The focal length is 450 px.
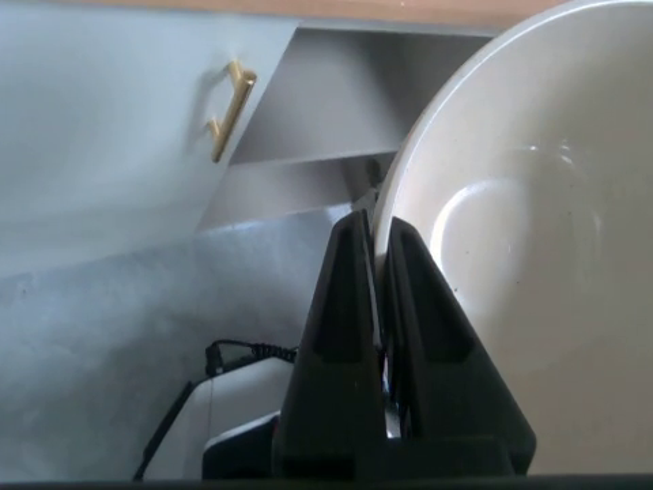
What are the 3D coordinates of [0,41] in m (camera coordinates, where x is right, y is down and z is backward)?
(-0.164, -0.102, -0.227)

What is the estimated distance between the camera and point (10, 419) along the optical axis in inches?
29.58

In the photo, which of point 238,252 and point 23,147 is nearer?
point 23,147

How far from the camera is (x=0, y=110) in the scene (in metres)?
0.292

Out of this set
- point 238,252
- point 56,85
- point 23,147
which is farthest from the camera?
point 238,252

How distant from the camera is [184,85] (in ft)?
1.067

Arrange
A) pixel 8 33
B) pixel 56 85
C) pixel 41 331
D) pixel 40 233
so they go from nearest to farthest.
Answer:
pixel 8 33 < pixel 56 85 < pixel 40 233 < pixel 41 331

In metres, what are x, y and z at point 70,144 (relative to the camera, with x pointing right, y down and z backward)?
(-0.209, -0.081, -0.366)

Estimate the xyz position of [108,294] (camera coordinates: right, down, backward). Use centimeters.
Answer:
(-41.4, 9.4, -84.8)

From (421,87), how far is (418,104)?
2.8 cm

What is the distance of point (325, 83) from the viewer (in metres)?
0.663

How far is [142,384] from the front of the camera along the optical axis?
84.9 cm

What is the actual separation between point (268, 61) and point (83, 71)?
0.401ft

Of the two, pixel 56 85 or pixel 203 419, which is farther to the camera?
pixel 203 419

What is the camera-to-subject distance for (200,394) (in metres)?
0.683

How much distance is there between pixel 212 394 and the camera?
690 mm

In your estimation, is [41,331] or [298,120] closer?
[298,120]

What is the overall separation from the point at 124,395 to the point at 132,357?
0.070 metres

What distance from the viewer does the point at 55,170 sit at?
0.405 m

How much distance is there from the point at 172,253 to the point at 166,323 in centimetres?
14.0

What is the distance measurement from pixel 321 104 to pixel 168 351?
22.26 inches

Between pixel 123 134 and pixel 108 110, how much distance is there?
0.143 feet

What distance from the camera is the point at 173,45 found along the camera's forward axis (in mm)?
273
